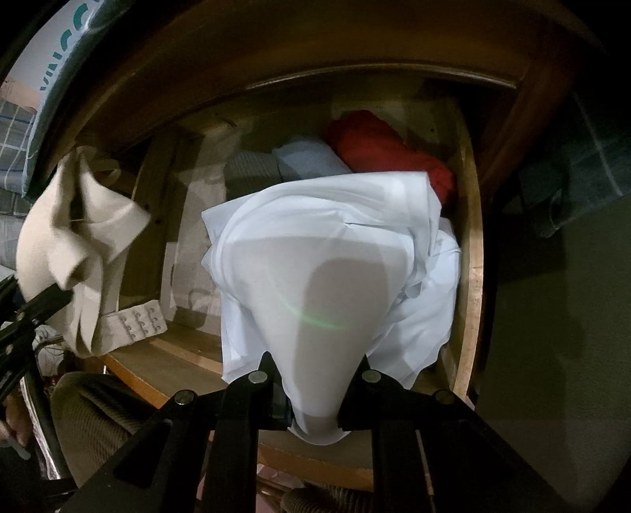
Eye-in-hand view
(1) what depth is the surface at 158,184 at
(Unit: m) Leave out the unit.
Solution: 0.268
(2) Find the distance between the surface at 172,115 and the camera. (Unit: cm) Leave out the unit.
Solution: 11.8
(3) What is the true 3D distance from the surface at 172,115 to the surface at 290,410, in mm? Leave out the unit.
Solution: 180
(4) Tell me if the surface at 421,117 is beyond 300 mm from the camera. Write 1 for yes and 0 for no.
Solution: 0
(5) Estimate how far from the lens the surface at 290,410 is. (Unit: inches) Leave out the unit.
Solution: 3.0
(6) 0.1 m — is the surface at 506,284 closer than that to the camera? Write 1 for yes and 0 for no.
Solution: 0
